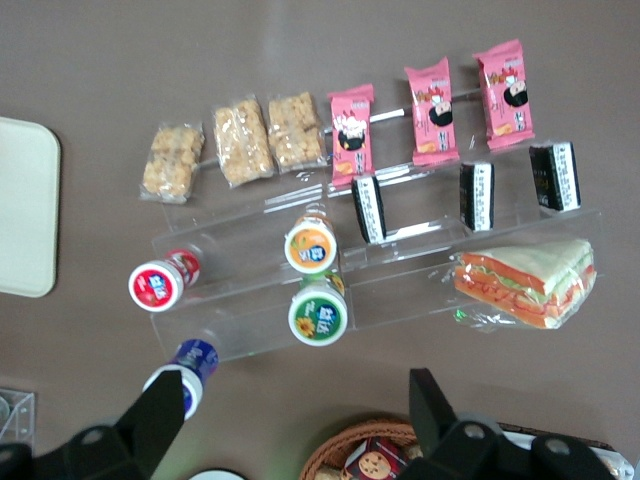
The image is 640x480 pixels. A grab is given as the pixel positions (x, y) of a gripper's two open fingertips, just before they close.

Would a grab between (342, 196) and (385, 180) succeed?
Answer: Yes

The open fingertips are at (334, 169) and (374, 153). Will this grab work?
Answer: No

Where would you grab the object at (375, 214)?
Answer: [[346, 212], [389, 203]]

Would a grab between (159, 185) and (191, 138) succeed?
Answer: No

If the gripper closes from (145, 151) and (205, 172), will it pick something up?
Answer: Yes

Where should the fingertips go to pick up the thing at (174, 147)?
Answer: [[145, 157], [204, 168]]

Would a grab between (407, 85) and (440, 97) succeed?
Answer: No

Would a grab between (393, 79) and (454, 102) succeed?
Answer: Yes

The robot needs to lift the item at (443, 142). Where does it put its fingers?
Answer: [[401, 124], [453, 114]]

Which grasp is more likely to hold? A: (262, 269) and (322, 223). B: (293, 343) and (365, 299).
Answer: B

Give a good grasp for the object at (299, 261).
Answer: [[279, 296], [354, 284]]

